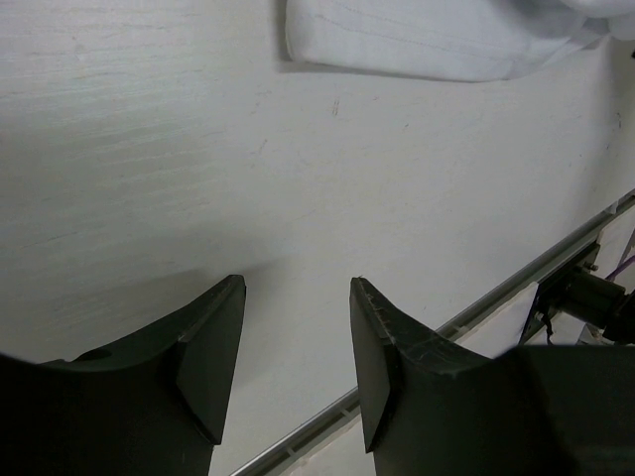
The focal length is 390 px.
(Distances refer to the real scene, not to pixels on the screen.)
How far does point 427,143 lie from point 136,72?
0.159m

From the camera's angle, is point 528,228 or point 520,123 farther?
point 528,228

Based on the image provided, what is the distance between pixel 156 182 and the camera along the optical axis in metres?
0.135

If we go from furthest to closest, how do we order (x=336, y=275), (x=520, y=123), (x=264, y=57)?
(x=520, y=123)
(x=336, y=275)
(x=264, y=57)

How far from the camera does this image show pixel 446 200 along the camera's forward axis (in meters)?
0.261

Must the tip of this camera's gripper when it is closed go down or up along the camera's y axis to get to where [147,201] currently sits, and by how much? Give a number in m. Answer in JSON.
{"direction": "up", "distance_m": 0.031}

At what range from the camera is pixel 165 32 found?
0.119 metres

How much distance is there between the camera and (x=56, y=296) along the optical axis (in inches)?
5.09

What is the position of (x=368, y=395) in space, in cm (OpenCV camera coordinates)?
(1.5, 4.0, 10.0)

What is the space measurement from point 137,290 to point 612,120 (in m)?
0.492

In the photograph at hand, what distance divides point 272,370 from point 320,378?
47 millimetres

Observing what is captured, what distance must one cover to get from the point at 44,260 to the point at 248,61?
0.313 feet

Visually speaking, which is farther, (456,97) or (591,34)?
(591,34)

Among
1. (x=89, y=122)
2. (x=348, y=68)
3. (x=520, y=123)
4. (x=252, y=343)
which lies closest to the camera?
(x=89, y=122)

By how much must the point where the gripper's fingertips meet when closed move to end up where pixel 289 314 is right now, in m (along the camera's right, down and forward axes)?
(-0.006, 0.022, 0.057)

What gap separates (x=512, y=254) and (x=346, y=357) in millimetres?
218

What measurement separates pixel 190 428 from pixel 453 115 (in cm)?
21.4

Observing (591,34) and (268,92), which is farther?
(591,34)

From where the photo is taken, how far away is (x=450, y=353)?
76 millimetres

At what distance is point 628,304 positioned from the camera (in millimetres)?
461

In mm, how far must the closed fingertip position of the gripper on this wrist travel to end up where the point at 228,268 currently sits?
36

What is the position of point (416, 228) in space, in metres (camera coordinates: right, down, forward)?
(0.068, -0.008, 0.250)

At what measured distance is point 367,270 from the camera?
235 millimetres

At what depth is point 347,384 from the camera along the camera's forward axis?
0.275m

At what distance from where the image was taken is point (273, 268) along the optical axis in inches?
7.31

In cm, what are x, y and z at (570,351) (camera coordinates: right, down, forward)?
(2.3, 1.0, 3.4)

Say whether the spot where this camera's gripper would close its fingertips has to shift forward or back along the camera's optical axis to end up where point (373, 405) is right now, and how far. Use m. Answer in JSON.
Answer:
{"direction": "back", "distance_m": 0.056}
